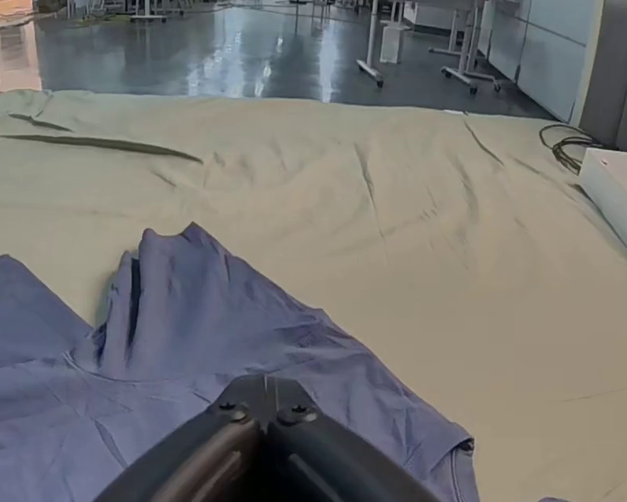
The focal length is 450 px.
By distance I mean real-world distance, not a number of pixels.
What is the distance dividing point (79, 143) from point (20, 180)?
144mm

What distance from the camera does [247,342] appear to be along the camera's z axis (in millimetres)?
374

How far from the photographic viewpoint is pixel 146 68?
3.030 meters

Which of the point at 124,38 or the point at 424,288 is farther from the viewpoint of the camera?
the point at 124,38

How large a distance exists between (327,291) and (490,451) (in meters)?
0.213

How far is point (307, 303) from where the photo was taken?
42.3cm

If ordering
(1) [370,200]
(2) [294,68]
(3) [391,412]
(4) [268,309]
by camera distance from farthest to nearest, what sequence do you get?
(2) [294,68] → (1) [370,200] → (4) [268,309] → (3) [391,412]

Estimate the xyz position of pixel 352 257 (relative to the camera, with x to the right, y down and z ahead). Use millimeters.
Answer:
(43, 7, 490)

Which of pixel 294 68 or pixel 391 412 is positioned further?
pixel 294 68

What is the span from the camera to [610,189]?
1.994 feet

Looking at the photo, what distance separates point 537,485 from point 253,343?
0.255 meters

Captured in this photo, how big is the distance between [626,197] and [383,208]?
375 millimetres

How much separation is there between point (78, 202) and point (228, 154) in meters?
0.247

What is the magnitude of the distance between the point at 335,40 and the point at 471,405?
14.421 ft

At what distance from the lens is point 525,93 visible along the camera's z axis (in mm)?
3084

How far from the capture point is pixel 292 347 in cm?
36.7

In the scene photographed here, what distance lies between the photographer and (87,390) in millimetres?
307

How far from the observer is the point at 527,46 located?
299.6 cm

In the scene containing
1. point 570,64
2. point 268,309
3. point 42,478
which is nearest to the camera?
point 42,478

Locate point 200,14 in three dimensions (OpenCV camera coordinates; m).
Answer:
(-1.433, -3.062, 5.151)

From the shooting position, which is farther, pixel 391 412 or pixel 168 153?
pixel 168 153

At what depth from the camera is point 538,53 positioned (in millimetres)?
2826

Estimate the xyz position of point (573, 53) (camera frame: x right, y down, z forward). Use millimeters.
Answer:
(1671, -1159, 2346)
